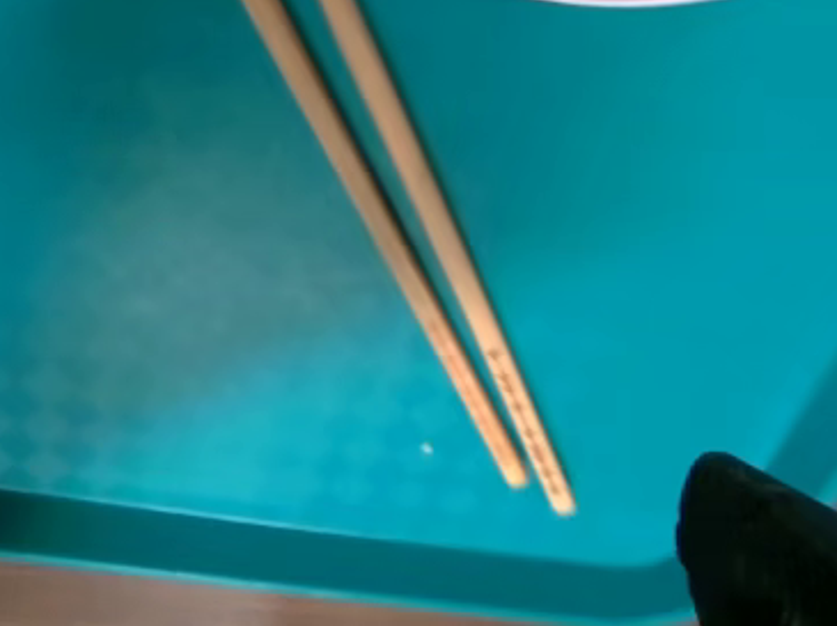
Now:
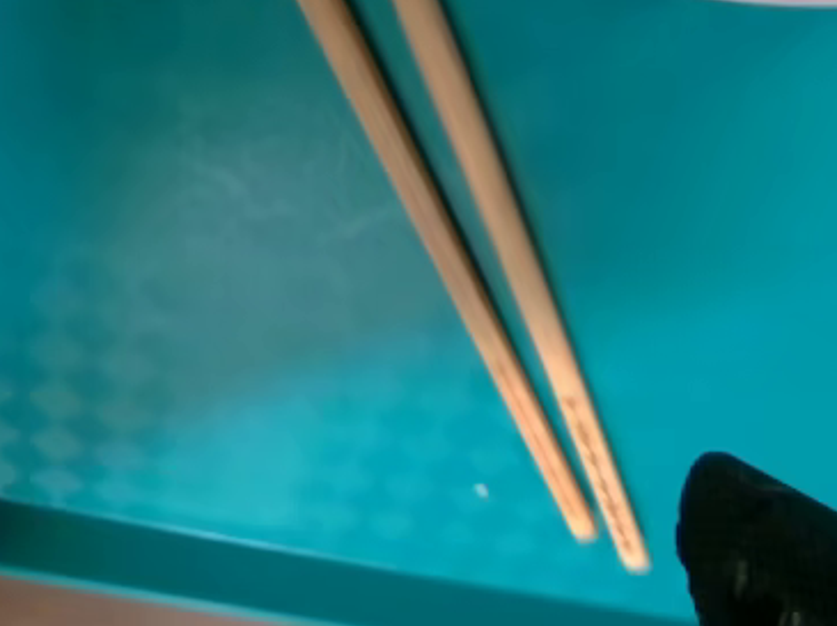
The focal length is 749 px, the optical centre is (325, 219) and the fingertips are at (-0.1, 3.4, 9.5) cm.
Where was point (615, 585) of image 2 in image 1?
[549, 532]
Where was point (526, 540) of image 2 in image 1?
[469, 494]
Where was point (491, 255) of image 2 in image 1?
[419, 228]
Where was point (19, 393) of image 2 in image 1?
[14, 381]
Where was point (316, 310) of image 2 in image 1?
[276, 290]
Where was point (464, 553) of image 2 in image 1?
[417, 513]
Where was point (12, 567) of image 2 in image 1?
[5, 550]
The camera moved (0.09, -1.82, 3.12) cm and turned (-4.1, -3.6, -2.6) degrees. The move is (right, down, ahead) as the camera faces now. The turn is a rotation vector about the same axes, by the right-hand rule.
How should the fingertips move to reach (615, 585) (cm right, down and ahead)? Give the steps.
Same point in image 1: (549, 532)
Lens distortion: small
Without the rotation = (549, 532) rotated by (4.1, 3.6, 2.6) degrees = (581, 487)
Parallax in y = 487 - 585 = -98 px
Pixels from centre = 487 - 219 = 268 px
Depth = (focal length * move down - pixels from centre * move ahead) / parallax = (749 * (-1.82) - 268 * 3.12) / (-98) = (-1363.18 - 836.16) / (-98) = -2199.34 / (-98) = 22.4 cm
Right of the camera ≈ 8.8 cm
Down from the camera ≈ 11.1 cm
From the fingertips = (right, down, depth) - fingertips = (8.8, 11.1, 22.4) - (-0.1, 3.4, 9.5) = (8.9, 7.7, 12.9) cm
Would closing now pinch that exact spot? no
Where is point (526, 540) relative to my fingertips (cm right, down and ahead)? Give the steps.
Same point in image 1: (469, 494)
Lens distortion: small
Without the rotation = (469, 494) rotated by (4.1, 3.6, 2.6) degrees = (503, 445)
Parallax in y = 445 - 540 = -95 px
Pixels from centre = 445 - 219 = 226 px
Depth = (focal length * move down - pixels from centre * move ahead) / parallax = (749 * (-1.82) - 226 * 3.12) / (-95) = (-1363.18 - 705.12) / (-95) = -2068.3 / (-95) = 21.8 cm
Right of the camera = (x - centre x) * depth / focal length = (526 - 325) * 21.8 / 749 = 5.9 cm
Down from the camera = (y - centre y) * depth / focal length = (540 - 219) * 21.8 / 749 = 9.3 cm
From the fingertips = (right, down, depth) - fingertips = (5.9, 9.3, 21.8) - (-0.1, 3.4, 9.5) = (6.0, 5.9, 12.3) cm
Would closing now pinch that exact spot? no
